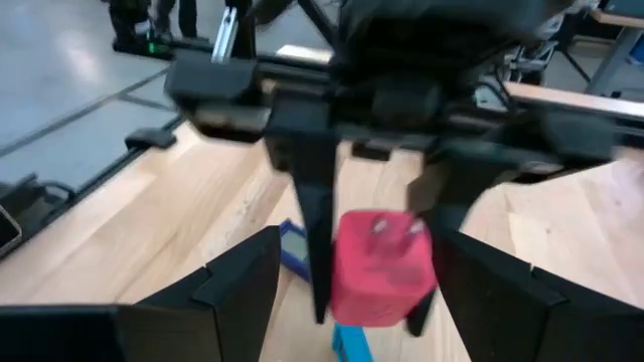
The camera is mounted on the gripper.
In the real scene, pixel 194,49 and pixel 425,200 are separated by 629mm, point to point.
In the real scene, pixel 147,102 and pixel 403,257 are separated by 2646mm, point to point.
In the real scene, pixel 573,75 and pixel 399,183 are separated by 3241mm, point to point.
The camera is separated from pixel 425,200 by 138mm.
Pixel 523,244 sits 312mm from the camera.
